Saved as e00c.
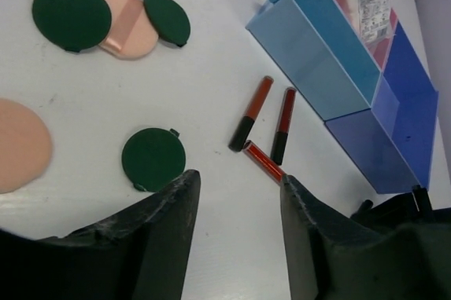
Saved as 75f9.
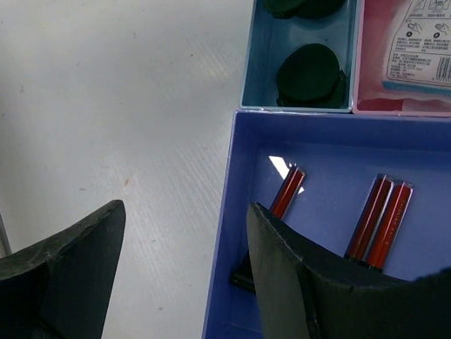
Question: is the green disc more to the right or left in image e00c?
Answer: Left.

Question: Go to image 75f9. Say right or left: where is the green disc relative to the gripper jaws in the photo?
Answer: Right.

